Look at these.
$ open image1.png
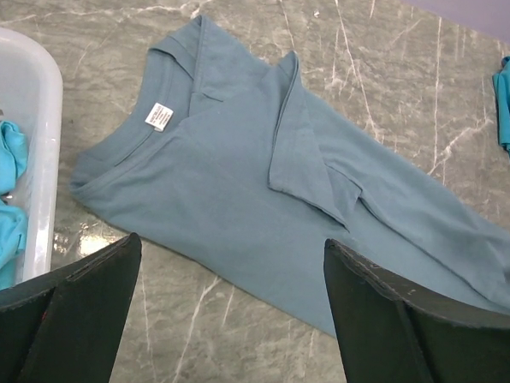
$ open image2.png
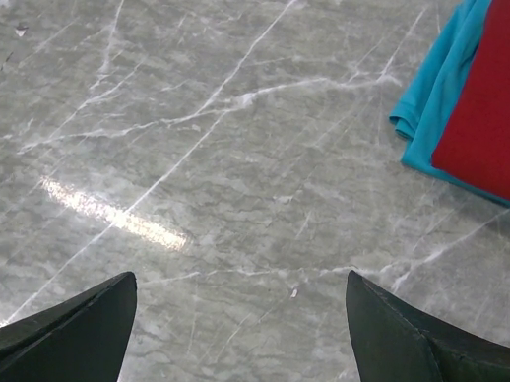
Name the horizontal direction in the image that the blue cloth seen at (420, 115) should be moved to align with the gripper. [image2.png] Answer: Left
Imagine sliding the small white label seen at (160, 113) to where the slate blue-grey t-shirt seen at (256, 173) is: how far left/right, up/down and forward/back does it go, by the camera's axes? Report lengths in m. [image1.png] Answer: Right: 0.103 meters, down: 0.062 meters and forward: 0.028 meters
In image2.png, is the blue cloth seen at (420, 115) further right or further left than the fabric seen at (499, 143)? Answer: Left
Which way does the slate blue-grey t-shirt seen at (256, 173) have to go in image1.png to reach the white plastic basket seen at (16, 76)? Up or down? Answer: Up
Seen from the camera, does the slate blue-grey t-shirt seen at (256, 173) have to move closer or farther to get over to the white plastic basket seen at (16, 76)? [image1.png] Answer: Closer
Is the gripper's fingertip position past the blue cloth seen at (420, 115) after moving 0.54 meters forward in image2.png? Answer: Yes
